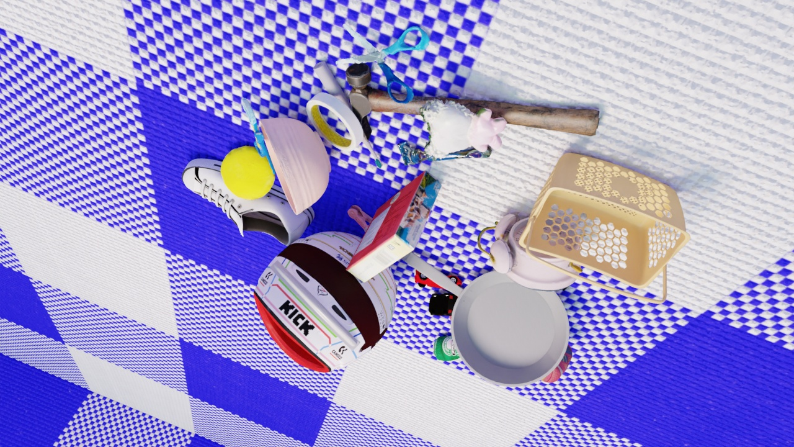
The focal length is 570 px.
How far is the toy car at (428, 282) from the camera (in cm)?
106.1
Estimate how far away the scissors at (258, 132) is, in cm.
89.2
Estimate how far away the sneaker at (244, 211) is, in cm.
102.4
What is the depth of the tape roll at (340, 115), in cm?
82.8
